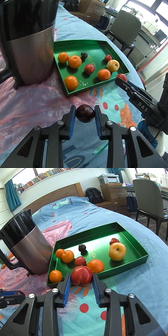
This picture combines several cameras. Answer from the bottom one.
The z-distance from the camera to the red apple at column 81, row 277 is 104 millimetres.
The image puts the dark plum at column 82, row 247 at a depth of 280 millimetres.
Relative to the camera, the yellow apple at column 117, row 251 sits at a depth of 198 millimetres.
